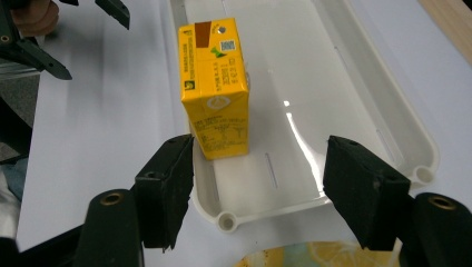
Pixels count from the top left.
Roughly how long would you say the yellow carton at pixel <214, 82> is (cm)? Just the number.
11.5
Edge to edge, how wide is the yellow carton at pixel <214, 82> (cm)? Just the number.
4.0
which one closer to camera, the yellow carton at pixel <214, 82> or the white tray at pixel <326, 92>?
yellow carton
